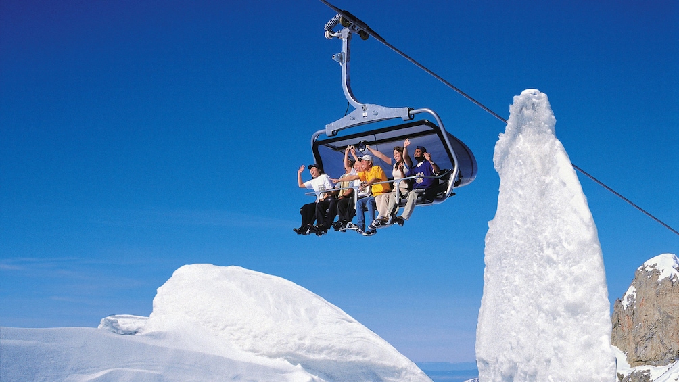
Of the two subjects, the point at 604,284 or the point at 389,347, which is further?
the point at 389,347

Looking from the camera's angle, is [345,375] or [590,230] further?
[345,375]

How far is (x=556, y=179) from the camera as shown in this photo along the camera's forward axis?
5570 mm

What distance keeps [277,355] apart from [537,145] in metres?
9.72

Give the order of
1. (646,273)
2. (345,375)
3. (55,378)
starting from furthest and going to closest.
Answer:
(646,273)
(345,375)
(55,378)

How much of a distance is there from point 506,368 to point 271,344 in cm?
927

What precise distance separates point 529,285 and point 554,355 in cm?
62

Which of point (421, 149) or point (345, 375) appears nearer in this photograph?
point (421, 149)

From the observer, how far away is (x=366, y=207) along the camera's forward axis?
11.9m

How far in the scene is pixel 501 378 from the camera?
18.8ft

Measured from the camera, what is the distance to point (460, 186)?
1189 cm

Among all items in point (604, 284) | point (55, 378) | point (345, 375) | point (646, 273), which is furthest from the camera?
point (646, 273)

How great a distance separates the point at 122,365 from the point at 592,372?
892cm

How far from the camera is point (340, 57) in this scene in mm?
10766

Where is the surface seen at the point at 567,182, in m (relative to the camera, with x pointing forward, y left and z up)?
(5.49, -1.96, 0.08)

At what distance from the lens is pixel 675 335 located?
71.9 metres

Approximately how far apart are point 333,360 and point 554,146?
9.77m

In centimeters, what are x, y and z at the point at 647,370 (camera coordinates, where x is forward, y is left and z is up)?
(7238, -3494, -2041)

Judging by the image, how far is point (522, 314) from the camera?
5.59 metres

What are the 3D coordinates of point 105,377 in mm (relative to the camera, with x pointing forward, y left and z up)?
(10906, 3994, -3191)

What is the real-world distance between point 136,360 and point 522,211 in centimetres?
874

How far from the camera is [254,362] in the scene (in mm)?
13422

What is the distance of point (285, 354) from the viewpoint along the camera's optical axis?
14.1 metres
